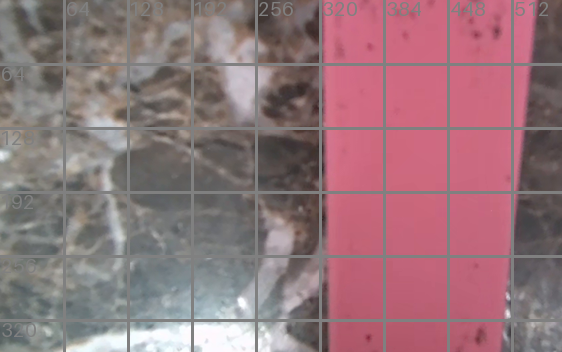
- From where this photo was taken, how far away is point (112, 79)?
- Maybe 9 centimeters.
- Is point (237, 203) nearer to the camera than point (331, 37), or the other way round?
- The closer one is point (331, 37).
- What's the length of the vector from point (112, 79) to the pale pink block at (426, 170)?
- I get 5 centimeters.
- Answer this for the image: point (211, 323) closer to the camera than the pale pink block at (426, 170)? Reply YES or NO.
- NO
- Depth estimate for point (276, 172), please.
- About 8 centimeters from the camera.
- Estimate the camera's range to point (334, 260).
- 7 centimeters from the camera.
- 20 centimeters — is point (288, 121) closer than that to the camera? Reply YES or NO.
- YES
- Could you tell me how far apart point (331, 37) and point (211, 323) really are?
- I get 6 centimeters.
